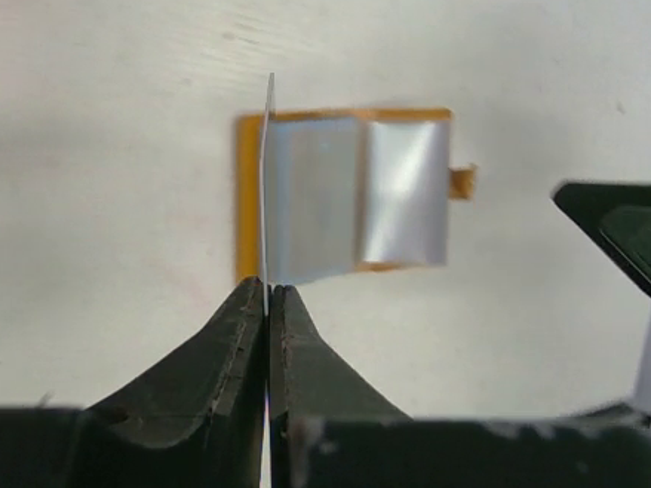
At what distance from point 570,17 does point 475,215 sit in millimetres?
189

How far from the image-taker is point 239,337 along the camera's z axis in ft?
0.35

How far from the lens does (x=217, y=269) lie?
354 mm

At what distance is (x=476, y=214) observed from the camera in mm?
505

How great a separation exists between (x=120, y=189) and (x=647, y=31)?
0.55m

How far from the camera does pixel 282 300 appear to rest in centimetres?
12.7

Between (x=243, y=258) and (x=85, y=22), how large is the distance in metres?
0.15

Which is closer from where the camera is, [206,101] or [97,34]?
[97,34]

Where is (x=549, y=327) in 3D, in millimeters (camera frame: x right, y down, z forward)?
(210, 78, 618)

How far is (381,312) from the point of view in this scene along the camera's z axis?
454mm

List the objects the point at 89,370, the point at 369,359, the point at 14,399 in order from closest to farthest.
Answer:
the point at 14,399 < the point at 89,370 < the point at 369,359

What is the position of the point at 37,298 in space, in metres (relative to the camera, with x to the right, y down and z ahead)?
(-0.134, 0.025, 0.291)

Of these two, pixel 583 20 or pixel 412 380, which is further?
pixel 583 20

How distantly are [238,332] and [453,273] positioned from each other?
408mm

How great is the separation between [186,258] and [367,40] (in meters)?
0.17

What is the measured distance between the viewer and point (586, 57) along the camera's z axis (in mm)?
562

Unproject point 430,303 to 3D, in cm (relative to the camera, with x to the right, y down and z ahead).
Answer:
(7.8, 4.4, 48.9)

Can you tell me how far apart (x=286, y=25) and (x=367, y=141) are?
0.08 metres

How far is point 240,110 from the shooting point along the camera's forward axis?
1.123 ft

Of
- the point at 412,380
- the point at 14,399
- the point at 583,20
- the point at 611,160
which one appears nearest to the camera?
the point at 14,399

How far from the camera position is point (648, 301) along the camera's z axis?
0.77 m

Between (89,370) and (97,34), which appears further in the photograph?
(89,370)

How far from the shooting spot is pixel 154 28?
0.30m
